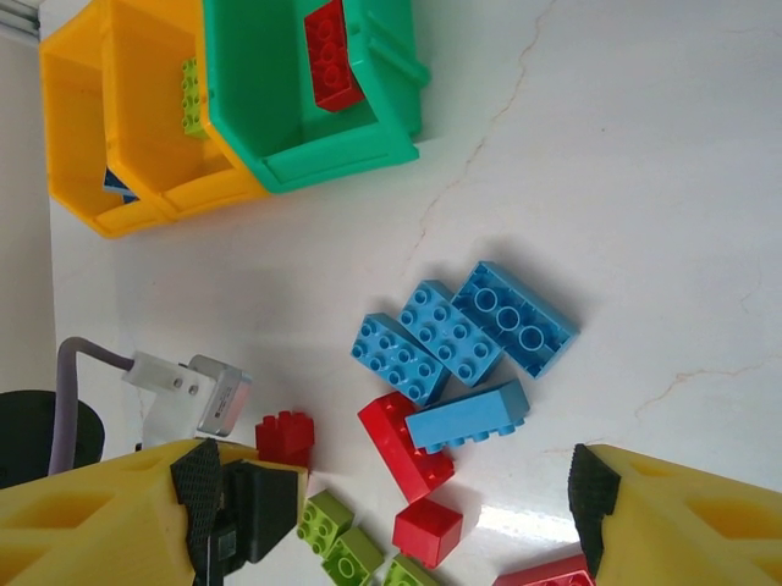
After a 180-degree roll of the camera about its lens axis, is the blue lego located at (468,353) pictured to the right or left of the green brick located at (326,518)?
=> left
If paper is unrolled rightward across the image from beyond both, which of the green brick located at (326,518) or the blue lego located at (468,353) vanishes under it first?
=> the green brick
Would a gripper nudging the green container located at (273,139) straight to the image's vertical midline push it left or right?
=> right
